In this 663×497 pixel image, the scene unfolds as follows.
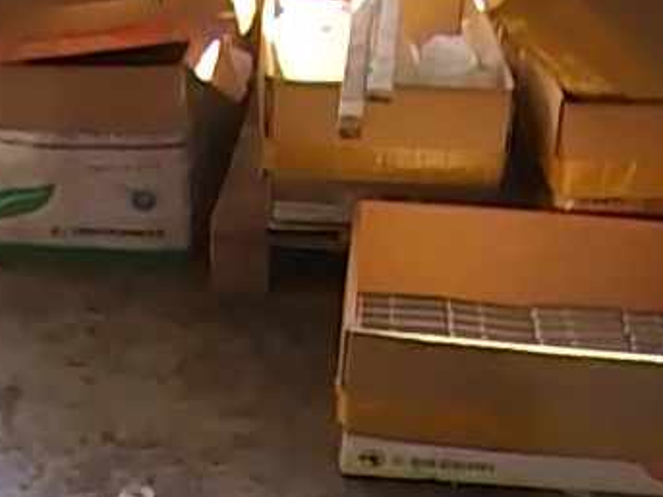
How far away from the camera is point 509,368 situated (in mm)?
1329

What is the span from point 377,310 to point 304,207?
0.641 feet

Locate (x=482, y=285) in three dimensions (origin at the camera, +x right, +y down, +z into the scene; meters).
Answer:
(0.224, 0.054, 1.624)

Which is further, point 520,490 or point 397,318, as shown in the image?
point 397,318

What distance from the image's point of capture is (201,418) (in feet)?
5.172

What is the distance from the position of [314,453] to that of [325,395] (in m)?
0.087

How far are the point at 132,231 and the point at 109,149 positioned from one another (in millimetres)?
150

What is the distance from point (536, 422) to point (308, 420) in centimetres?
33.1

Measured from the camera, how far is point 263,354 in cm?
160.6

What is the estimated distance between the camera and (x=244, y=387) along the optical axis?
157.4cm

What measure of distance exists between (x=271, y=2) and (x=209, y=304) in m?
0.464

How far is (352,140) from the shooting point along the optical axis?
1.470 meters

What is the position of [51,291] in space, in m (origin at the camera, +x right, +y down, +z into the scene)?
(-0.424, 0.065, 1.715)

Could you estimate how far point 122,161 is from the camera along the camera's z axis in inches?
66.76

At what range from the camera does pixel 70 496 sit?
54.92 inches

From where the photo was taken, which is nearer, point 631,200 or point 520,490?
point 520,490

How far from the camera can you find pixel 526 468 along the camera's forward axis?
1.403 m

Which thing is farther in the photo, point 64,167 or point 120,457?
point 64,167

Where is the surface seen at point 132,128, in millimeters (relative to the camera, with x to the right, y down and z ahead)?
(-293, -177, 1665)

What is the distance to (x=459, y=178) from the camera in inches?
63.85

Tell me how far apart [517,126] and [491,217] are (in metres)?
0.139
